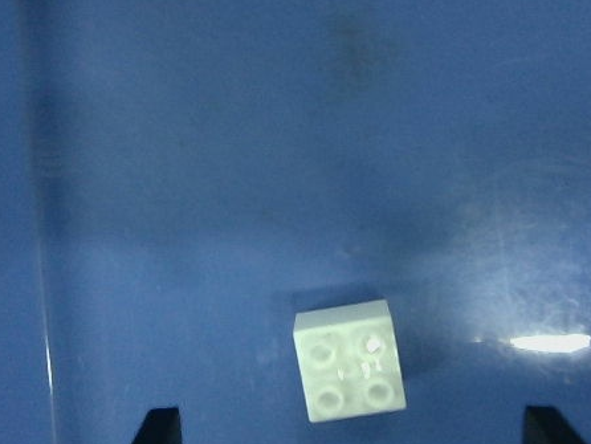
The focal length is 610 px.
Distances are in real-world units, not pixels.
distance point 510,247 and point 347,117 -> 84 millimetres
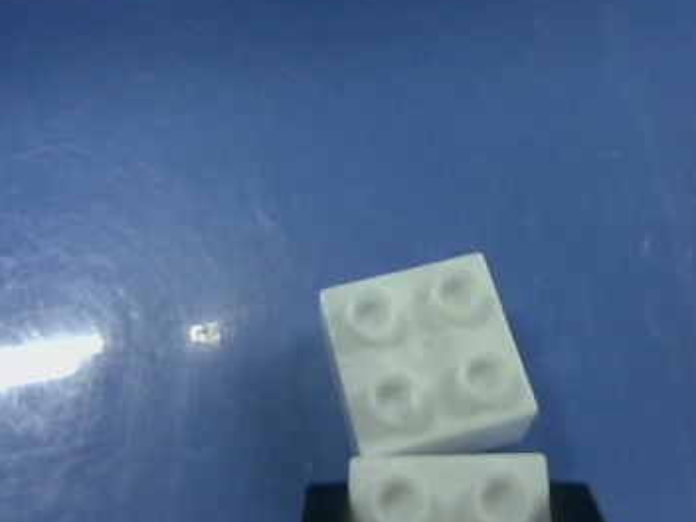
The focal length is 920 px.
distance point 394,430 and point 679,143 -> 100 millimetres
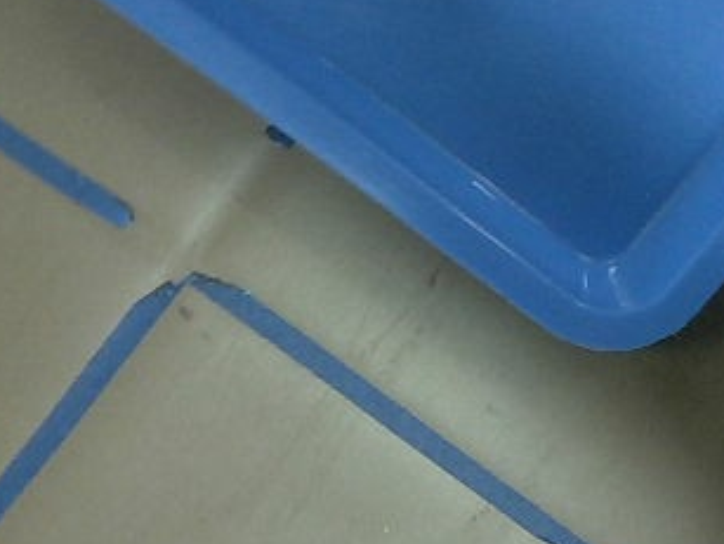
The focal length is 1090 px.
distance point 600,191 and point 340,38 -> 105 millimetres
